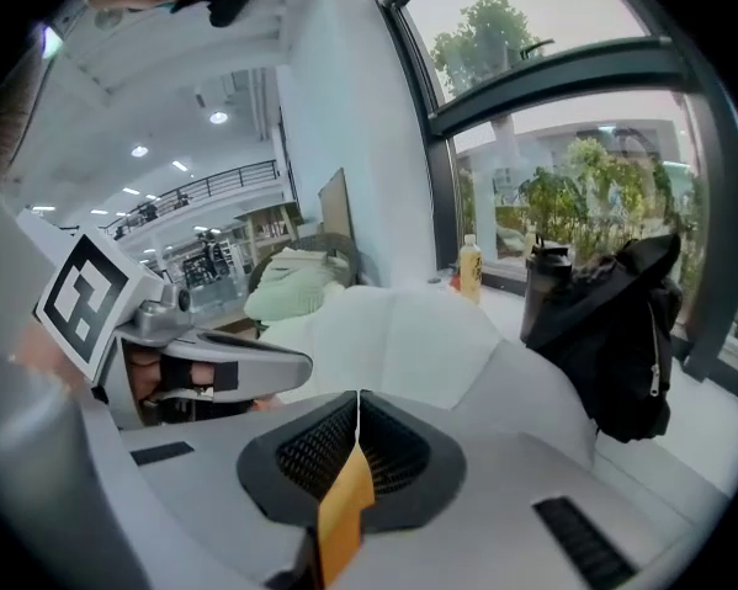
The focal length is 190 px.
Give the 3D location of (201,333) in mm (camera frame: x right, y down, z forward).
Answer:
(-131, 29, 112)

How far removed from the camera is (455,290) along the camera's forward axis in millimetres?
622

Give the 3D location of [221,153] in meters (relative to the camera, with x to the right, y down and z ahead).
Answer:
(-4.660, -4.607, 4.074)

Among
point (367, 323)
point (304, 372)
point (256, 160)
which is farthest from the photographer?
point (256, 160)

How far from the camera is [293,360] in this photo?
0.403ft

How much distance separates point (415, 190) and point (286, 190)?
19.578 feet

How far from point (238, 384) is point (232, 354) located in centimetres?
2.0

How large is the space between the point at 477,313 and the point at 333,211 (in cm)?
110.3

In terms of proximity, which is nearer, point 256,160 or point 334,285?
point 334,285

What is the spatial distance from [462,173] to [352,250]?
0.58 m

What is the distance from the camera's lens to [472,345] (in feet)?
0.97

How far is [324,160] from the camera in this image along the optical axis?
1057 mm

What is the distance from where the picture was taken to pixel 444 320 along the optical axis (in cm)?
34.2

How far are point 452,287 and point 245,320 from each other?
4.762 ft

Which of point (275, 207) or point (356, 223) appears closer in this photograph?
point (356, 223)

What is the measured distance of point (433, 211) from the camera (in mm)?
722

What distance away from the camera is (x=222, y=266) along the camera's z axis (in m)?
3.53

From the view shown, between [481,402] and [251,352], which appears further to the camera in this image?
[481,402]

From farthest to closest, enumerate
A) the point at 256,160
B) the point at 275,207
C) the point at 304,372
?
the point at 256,160, the point at 275,207, the point at 304,372

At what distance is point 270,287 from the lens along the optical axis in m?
0.67

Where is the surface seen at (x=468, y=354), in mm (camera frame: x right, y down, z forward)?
(174, 102, 294)

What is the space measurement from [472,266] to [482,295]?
0.526 feet

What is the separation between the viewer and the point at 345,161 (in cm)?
77.6
